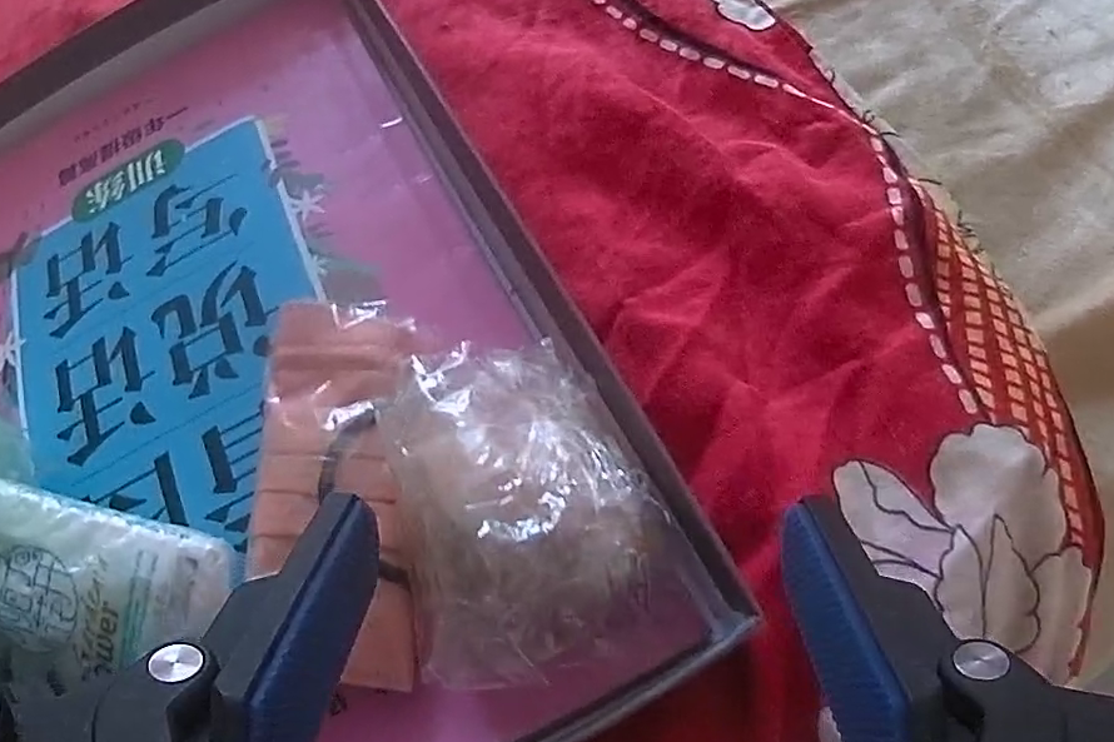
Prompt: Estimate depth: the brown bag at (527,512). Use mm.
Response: 142 millimetres

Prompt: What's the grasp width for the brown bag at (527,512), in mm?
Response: 51 millimetres

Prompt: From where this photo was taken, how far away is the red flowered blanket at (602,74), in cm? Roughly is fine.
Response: 25 centimetres

